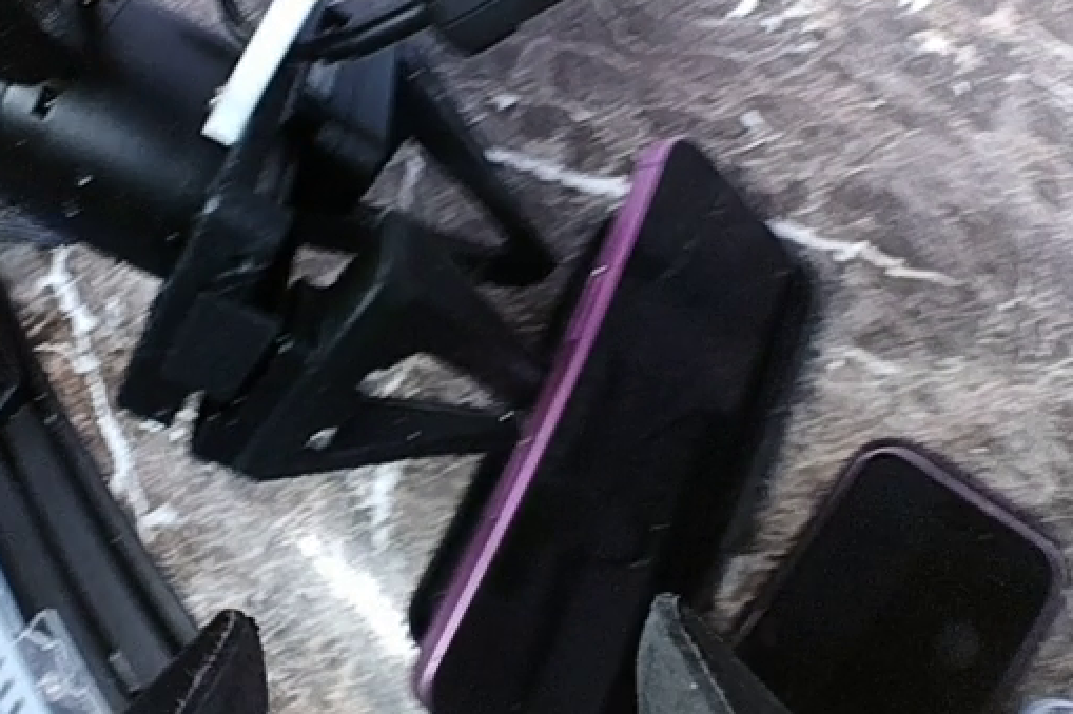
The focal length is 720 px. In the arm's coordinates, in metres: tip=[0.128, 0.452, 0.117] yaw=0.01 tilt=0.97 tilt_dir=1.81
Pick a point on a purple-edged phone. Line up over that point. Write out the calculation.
Purple-edged phone: at (618, 502)
Spot straight below the gripper: (542, 640)
Offset right in the picture ≈ 0.018 m
Offset up in the picture ≈ 0.030 m
Picture right, in the arm's axes = (cos(yaw), sin(yaw)) = (cos(0.01), sin(0.01)) = (1.000, 0.010)
Picture up, in the arm's axes = (-sin(yaw), cos(yaw)) = (-0.010, 1.000)
Move = offset right × picture right + offset up × picture up = 0.018 × (1.000, 0.010) + 0.030 × (-0.010, 1.000) = (0.018, 0.030) m
New position = tip + move = (0.128, 0.452) + (0.018, 0.030) = (0.146, 0.482) m
Length of the move = √(0.018² + 0.030²) = 0.035 m
Lined up before moving (within 0.02 m)? 0.035 ≥ 0.02, so no
